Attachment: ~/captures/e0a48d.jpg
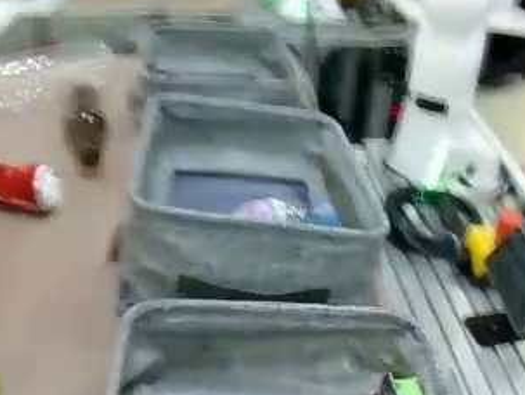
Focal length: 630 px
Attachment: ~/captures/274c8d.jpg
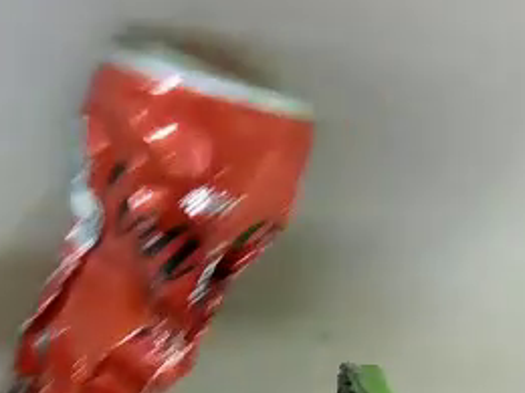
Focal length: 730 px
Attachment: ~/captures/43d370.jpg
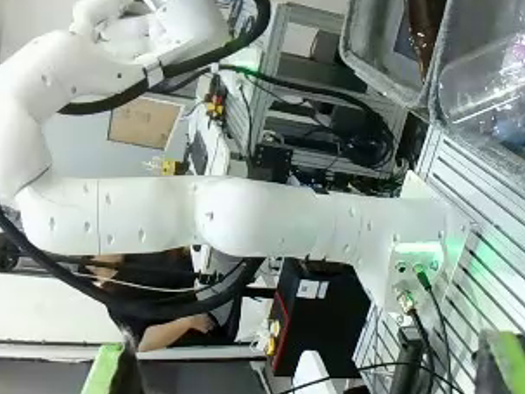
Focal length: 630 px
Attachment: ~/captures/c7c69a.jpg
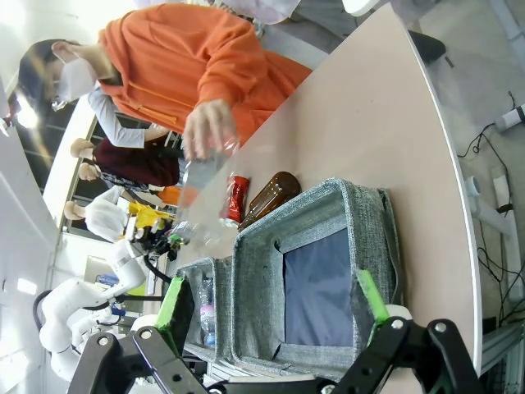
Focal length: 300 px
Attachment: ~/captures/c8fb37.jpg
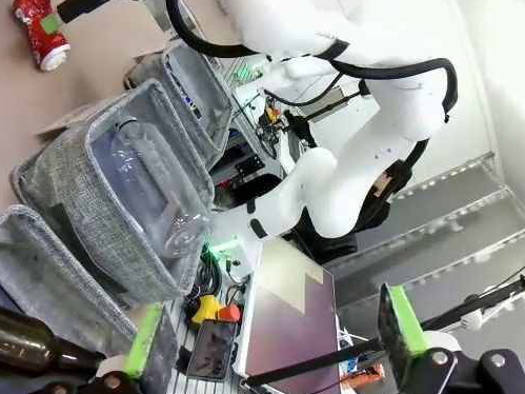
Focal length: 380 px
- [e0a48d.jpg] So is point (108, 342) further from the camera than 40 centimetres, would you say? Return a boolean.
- true
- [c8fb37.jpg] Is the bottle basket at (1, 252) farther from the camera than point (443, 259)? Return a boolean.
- false
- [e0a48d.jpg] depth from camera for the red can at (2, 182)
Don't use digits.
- sixty-four centimetres
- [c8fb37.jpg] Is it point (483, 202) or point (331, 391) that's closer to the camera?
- point (331, 391)
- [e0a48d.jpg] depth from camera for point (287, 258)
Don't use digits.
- fifty centimetres
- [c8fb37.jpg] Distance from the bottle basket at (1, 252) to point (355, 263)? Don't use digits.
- three hundred fifty-seven centimetres
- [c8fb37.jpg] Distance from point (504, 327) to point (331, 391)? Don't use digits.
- two hundred five centimetres
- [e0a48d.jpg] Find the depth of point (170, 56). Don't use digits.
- one hundred five centimetres
